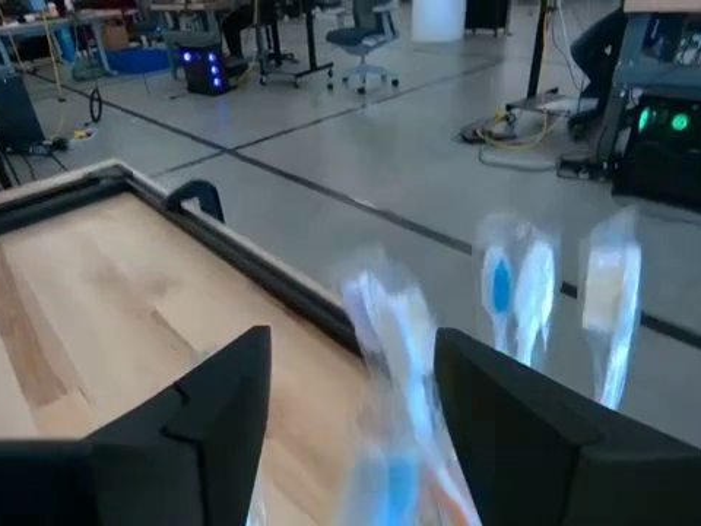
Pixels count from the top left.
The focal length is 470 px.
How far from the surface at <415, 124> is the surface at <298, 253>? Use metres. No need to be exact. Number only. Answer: 1.87
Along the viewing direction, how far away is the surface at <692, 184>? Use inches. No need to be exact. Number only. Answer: 92
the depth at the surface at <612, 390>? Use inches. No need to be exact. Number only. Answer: 7
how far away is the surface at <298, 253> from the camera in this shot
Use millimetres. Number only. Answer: 2122
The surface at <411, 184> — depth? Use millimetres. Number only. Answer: 2708
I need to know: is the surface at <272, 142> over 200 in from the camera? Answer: nope
